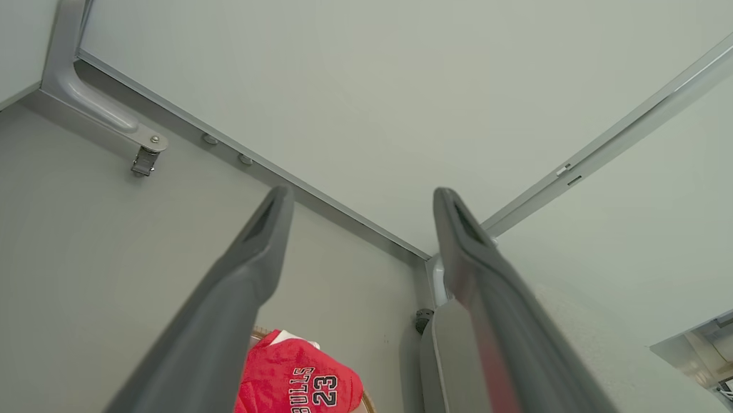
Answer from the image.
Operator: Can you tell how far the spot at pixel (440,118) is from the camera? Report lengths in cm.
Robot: 71.1
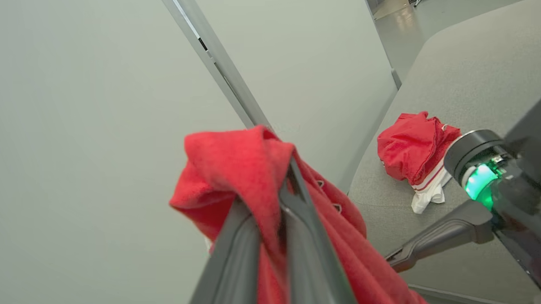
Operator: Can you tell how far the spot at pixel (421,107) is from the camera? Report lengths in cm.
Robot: 72.5
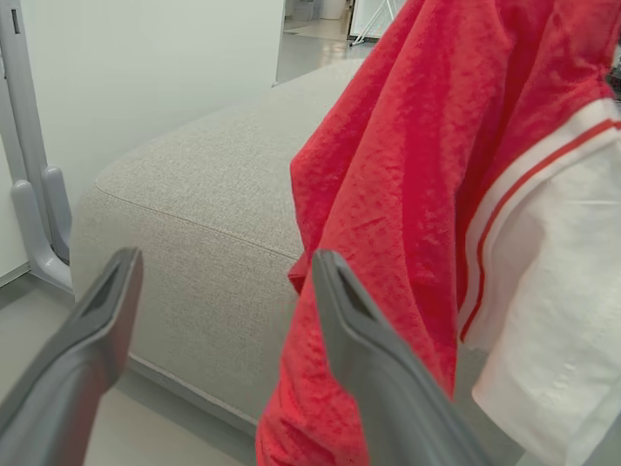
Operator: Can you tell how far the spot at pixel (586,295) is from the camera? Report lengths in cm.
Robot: 19.0
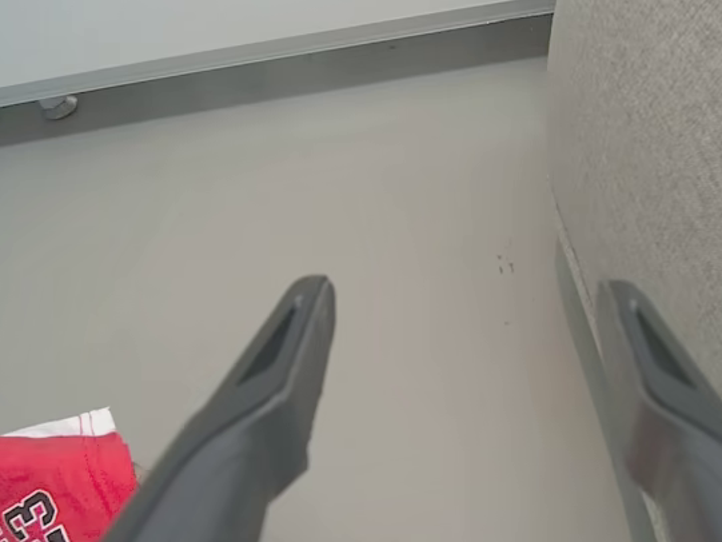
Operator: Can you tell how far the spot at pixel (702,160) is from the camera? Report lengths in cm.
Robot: 18.5
